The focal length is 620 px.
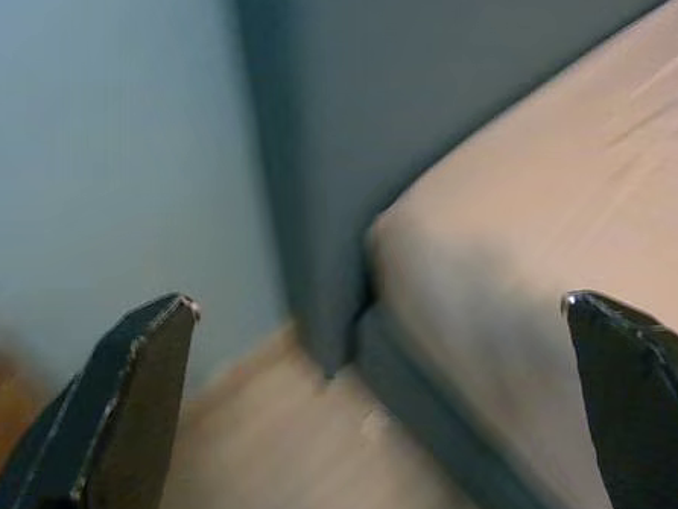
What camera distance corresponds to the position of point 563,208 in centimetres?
54.8

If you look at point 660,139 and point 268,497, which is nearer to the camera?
point 660,139

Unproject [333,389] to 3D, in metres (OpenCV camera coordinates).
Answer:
(-0.008, 0.198, 0.912)

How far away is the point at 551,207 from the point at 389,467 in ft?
1.525

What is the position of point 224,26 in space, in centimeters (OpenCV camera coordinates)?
(-9.3, -18.5, 50.1)

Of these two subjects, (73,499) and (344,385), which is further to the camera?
(344,385)

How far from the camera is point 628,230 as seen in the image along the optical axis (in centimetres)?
52.8

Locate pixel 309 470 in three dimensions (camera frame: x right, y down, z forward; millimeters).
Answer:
(-41, 298, 858)

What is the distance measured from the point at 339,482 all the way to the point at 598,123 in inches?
22.09

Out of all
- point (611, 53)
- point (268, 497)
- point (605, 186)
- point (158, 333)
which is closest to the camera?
point (158, 333)

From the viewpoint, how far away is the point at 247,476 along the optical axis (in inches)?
33.83

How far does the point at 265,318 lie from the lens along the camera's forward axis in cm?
84.7

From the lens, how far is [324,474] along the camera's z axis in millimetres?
855

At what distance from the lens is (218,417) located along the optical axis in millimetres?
902

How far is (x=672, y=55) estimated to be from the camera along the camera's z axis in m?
0.697

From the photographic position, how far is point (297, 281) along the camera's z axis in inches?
29.15

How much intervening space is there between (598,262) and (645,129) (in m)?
0.184

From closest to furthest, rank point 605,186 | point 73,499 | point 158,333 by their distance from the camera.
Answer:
point 73,499 < point 158,333 < point 605,186

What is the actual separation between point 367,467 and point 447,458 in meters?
0.157

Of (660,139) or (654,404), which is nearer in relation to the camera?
(654,404)

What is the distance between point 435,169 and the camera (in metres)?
0.593

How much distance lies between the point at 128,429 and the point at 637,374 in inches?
2.71

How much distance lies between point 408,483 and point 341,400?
0.482ft
